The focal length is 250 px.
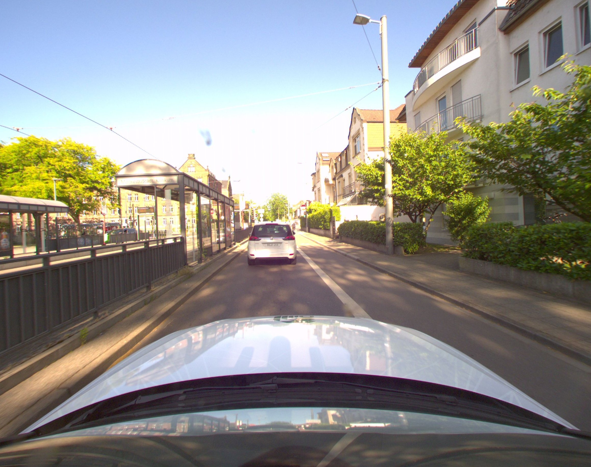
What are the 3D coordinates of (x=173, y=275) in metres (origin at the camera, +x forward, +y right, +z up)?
(6.10, -3.01, -1.01)

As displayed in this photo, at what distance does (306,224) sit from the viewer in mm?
40225

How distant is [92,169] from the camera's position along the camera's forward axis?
30646mm

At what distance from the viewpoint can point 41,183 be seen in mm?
24999

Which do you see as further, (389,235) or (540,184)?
(389,235)

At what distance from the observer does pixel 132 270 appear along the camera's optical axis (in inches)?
169

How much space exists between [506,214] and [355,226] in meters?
6.68

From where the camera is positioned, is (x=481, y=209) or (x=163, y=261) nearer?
(x=163, y=261)

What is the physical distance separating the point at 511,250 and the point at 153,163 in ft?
28.8

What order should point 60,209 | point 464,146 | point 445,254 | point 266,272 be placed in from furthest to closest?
point 60,209, point 445,254, point 266,272, point 464,146

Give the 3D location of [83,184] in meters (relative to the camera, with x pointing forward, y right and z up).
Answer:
(33.24, -29.21, 6.71)

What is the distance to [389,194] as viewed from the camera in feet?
33.0

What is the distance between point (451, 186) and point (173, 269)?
9924 mm

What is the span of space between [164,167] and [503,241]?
8.63 metres

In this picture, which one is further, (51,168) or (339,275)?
(51,168)

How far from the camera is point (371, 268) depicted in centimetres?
828

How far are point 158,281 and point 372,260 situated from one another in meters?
6.95

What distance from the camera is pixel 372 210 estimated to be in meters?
21.6

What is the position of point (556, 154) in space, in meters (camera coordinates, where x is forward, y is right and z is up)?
(4.99, 5.21, 1.57)

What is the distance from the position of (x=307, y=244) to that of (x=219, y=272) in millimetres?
11033

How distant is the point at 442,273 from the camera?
6.47 meters

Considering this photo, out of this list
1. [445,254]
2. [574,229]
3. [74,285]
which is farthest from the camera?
[445,254]

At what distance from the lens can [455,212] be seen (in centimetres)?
1018
